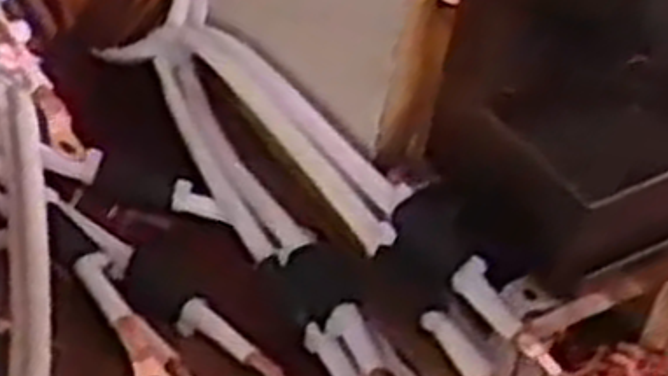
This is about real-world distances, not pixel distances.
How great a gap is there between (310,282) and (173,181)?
0.080 metres

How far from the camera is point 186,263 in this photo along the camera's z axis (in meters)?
0.535

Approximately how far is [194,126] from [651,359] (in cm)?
19.8

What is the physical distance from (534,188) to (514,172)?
0.011 m

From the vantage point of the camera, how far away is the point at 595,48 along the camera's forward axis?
464 millimetres

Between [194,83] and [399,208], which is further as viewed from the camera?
[194,83]

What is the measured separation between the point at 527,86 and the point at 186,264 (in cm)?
14.9

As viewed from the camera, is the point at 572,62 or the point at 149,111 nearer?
the point at 572,62

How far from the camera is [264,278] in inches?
20.48

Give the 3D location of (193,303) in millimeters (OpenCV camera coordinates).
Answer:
(-52, 43, 513)

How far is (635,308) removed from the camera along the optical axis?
506 millimetres

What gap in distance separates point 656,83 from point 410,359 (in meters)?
0.129

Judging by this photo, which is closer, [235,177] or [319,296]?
[319,296]

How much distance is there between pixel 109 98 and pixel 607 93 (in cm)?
21.1

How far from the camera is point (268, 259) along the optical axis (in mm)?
520

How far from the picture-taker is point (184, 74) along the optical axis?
0.567 metres

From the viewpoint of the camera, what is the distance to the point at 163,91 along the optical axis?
1.886 ft

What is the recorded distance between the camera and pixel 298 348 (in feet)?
1.658

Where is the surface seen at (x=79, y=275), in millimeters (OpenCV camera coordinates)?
(-90, 31, 487)

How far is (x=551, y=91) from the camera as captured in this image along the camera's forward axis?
1.582ft

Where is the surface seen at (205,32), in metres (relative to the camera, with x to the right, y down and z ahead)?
(-0.052, -0.063, 0.556)
